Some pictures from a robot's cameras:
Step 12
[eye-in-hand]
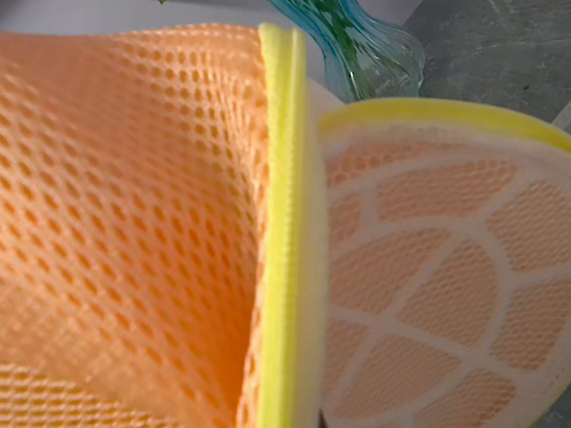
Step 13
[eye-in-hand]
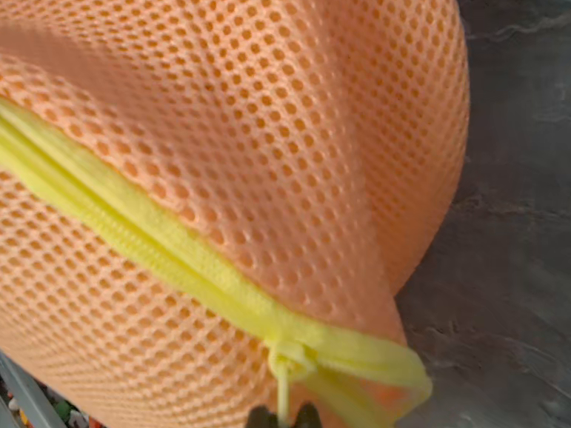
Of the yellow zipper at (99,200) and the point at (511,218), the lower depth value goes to the yellow zipper at (99,200).
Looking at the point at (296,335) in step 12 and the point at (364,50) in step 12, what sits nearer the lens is the point at (296,335) in step 12.
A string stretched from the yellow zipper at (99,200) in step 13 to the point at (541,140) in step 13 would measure 17.1 cm.
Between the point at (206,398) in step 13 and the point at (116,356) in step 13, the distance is 1.8 cm.
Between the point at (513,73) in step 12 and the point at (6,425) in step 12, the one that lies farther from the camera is the point at (513,73) in step 12.
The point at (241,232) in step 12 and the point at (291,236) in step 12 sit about 1.2 cm from each other.
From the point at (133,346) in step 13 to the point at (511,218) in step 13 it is 15.4 cm.
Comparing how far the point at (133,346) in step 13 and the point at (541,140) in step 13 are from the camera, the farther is the point at (541,140) in step 13.
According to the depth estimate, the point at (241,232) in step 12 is 8.1 cm from the camera.
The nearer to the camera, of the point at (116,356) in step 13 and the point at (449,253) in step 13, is the point at (116,356) in step 13.
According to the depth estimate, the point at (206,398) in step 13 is 9.4 cm from the camera.
